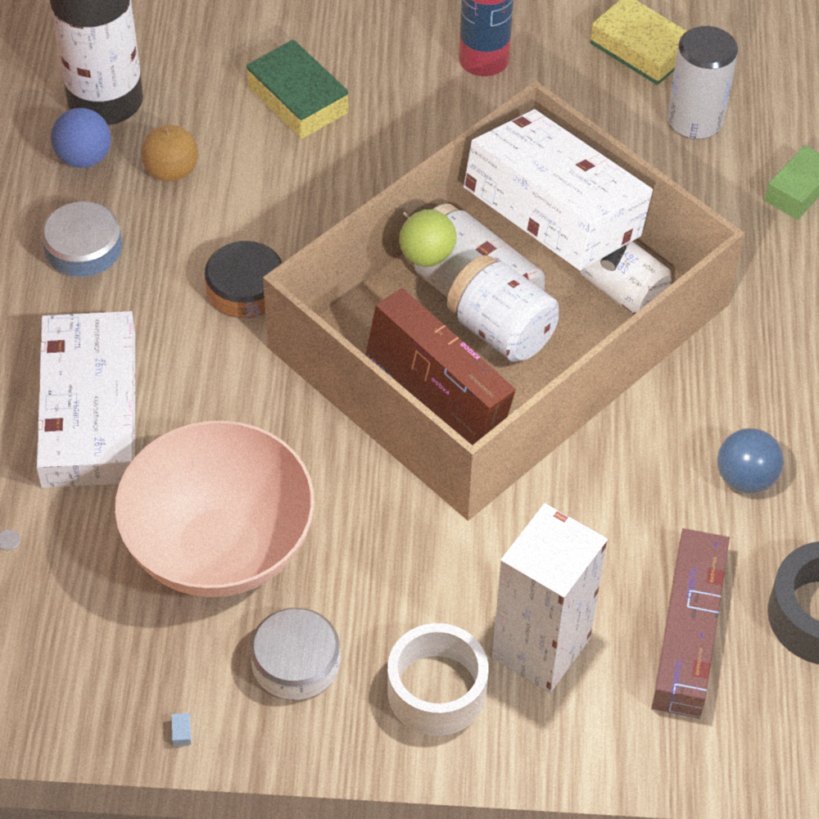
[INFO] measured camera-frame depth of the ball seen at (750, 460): 2.08 metres
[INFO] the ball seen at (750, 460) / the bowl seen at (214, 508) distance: 0.54 metres
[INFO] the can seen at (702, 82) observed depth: 2.33 metres
